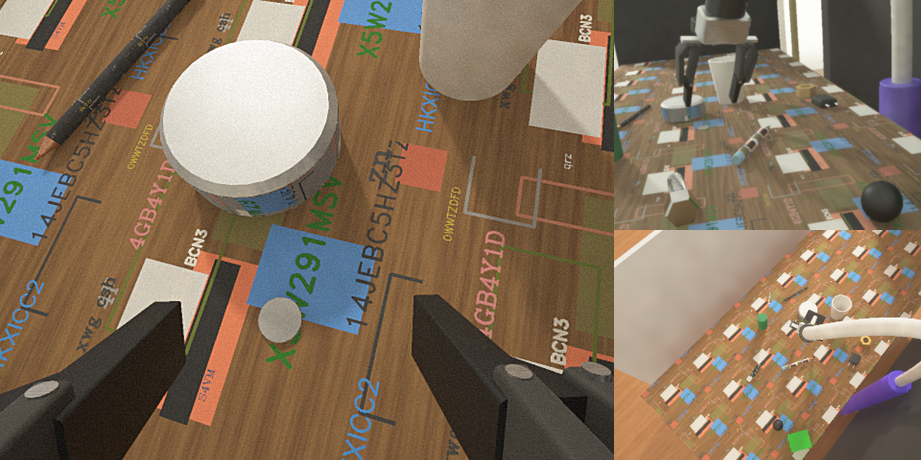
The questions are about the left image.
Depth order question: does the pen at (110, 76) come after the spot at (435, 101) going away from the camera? Yes
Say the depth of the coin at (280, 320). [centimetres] Estimated at 15.9 centimetres.
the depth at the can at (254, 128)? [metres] Roughly 0.152 metres from the viewpoint.
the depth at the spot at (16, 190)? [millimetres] About 204 millimetres from the camera.
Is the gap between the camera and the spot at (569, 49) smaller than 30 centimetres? Yes
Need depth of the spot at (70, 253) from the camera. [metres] Close to 0.187 metres.
